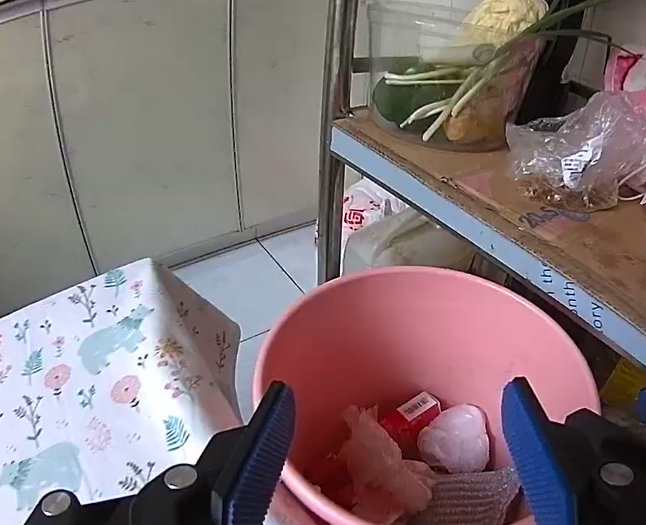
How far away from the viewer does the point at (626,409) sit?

Roughly 48 cm from the viewpoint.

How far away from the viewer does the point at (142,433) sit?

Roughly 25 cm from the viewpoint.

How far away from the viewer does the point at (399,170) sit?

Roughly 49 cm from the viewpoint.

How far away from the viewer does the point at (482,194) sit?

Roughly 41 cm from the viewpoint.

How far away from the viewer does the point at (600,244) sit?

Roughly 33 cm from the viewpoint.

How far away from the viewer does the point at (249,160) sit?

Roughly 108 cm from the viewpoint.

